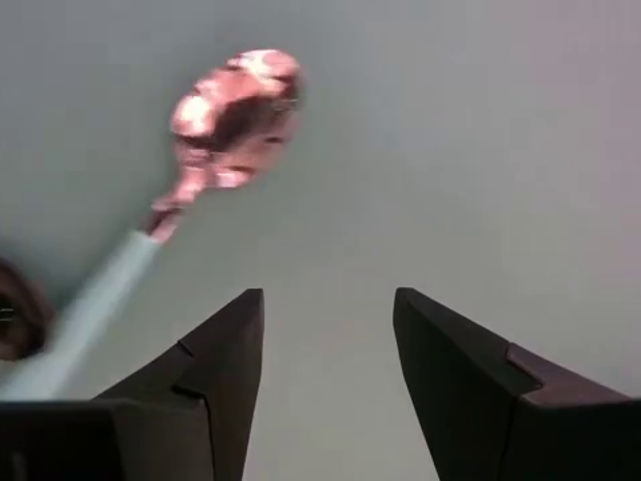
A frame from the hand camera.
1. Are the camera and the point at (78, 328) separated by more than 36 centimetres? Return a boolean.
false
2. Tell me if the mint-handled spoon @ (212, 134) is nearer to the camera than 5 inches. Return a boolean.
false
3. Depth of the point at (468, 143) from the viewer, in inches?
about 8.0 inches
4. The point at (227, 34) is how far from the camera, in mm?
about 170 millimetres
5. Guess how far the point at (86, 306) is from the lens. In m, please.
about 0.178 metres
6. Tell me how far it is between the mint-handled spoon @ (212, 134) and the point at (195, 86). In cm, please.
about 2.6 centimetres
